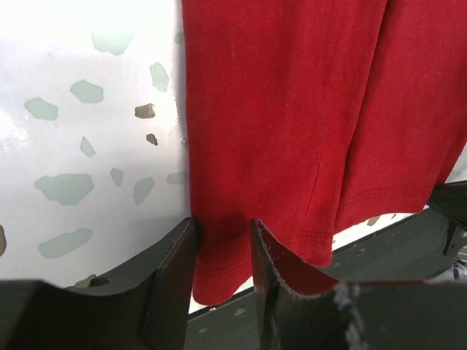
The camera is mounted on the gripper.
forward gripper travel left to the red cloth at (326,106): 2.1 in
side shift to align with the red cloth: 2.3 in right
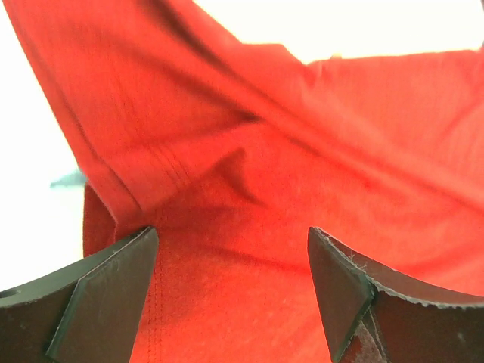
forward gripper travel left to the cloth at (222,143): 1.6 in
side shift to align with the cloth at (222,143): 0.2 in left
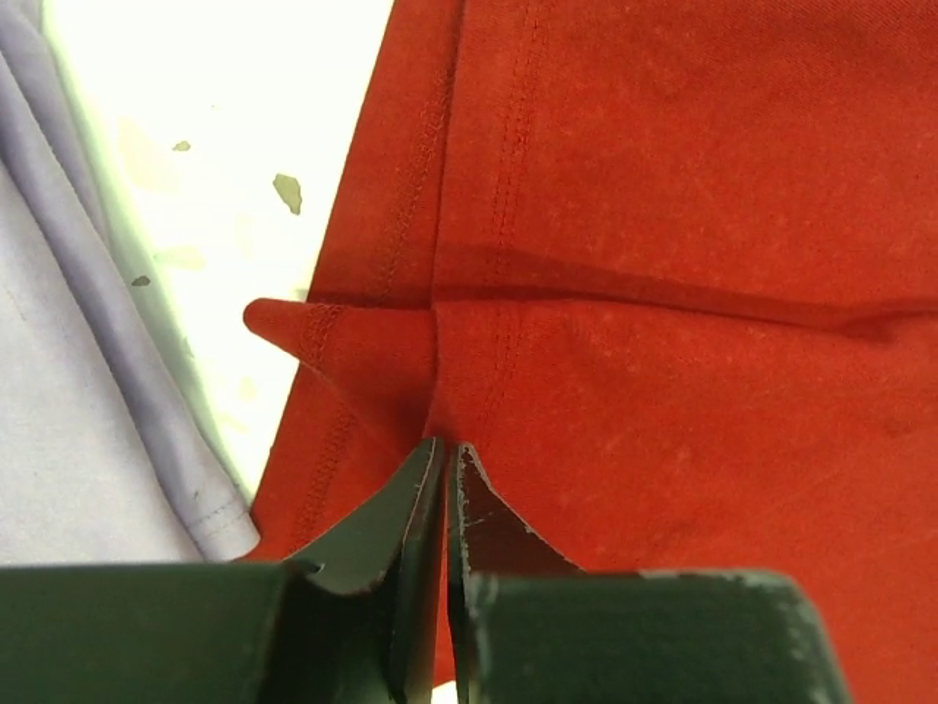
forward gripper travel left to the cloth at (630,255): 2.3 in
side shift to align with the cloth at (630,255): 2.2 in right
